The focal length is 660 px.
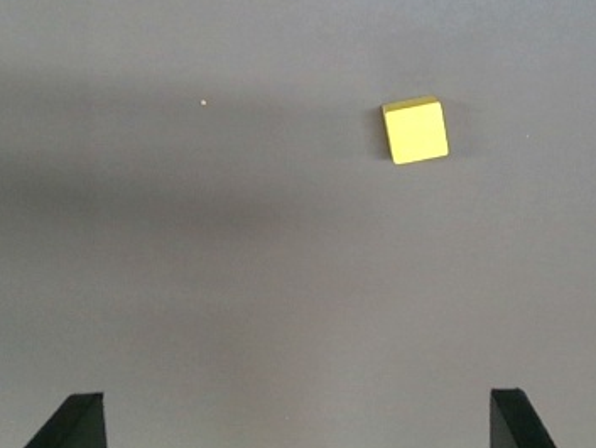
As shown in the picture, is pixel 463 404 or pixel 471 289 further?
pixel 463 404

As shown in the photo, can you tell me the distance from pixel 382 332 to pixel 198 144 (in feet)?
0.88

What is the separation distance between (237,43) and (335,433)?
16.75 inches

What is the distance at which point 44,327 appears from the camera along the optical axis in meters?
0.71

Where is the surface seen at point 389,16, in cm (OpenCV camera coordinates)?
(8.4, -19.1, 58.4)

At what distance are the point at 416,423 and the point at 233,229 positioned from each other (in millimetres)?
289

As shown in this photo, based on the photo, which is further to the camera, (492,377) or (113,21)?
(492,377)

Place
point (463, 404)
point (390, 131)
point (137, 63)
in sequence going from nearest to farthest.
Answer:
point (390, 131) < point (137, 63) < point (463, 404)

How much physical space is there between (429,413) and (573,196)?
27.6 cm

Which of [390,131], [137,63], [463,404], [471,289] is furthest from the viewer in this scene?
[463,404]

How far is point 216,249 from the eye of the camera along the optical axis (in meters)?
0.67

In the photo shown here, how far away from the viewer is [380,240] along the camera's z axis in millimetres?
654

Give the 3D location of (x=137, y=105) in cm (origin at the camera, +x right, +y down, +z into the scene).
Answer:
(-15.3, -11.4, 62.8)

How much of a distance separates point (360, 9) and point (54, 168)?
1.098 ft

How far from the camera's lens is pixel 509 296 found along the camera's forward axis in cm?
66.3

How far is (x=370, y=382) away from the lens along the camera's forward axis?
27.78 inches

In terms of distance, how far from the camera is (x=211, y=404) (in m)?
0.73

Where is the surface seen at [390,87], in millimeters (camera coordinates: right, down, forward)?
(88, -129, 605)

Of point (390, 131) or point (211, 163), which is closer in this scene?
point (390, 131)

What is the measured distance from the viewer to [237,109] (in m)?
0.62

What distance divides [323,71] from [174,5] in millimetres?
150

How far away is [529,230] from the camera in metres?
0.64

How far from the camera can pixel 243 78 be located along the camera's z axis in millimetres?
613
